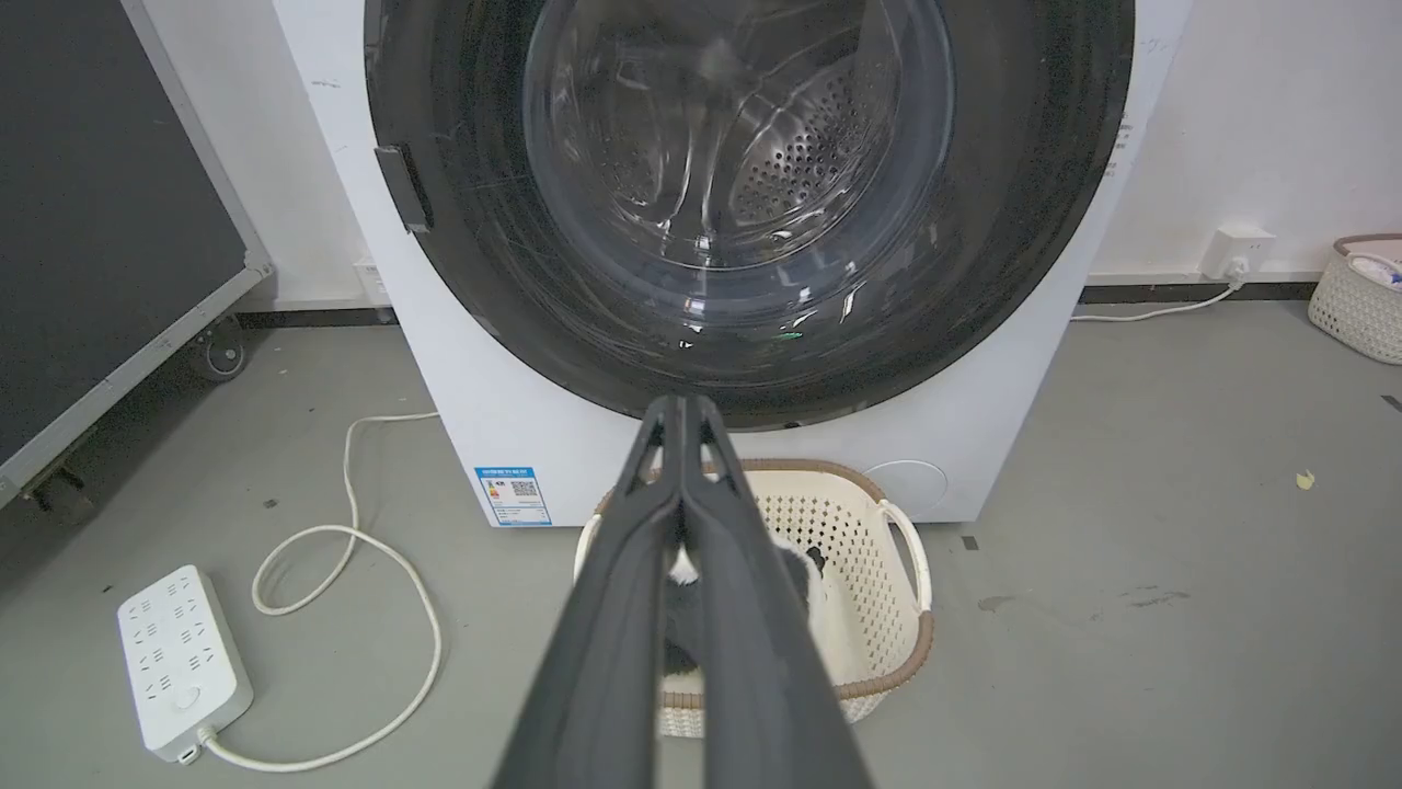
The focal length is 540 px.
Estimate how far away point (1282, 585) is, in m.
0.580
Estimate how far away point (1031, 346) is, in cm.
47.6
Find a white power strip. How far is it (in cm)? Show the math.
Pixel: (180, 658)
Edge pixels: (129, 686), (234, 644)
Size in the image = sqrt((234 - 129)**2 + (686 - 644)**2) = 113 px
Actual size ~ 11.6 cm
Depth = focal length * actual size / size in the image = 540 * 11.6 / 113 = 55.4 cm
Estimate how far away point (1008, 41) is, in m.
0.312
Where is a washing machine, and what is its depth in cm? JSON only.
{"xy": [459, 363], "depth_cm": 50.8}
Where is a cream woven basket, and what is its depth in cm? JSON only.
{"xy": [868, 596], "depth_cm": 53.2}
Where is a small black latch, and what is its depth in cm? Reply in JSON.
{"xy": [401, 185], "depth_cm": 36.2}
